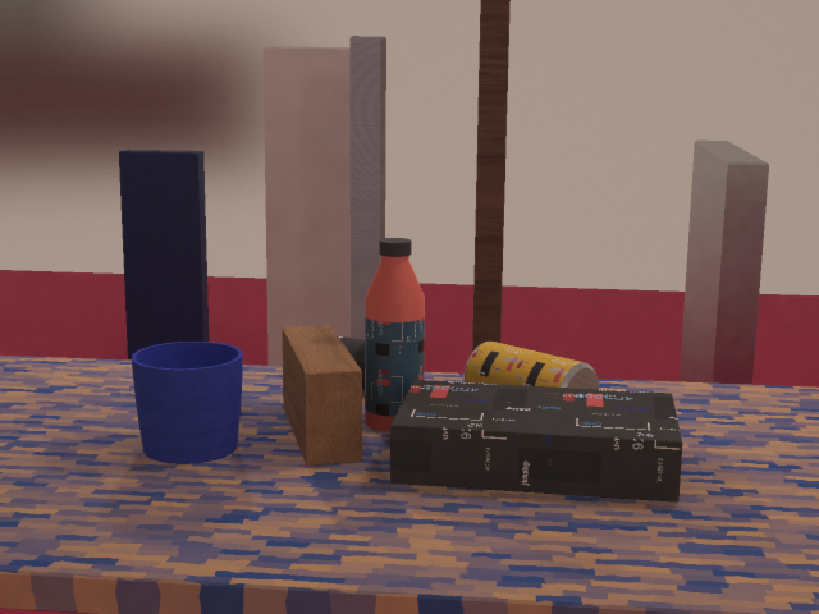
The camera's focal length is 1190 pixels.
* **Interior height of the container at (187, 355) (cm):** 8.3
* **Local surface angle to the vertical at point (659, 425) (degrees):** 90
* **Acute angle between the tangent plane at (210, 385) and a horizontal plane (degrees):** 87
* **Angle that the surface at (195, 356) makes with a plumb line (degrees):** 2
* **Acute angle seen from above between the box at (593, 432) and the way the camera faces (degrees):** 81
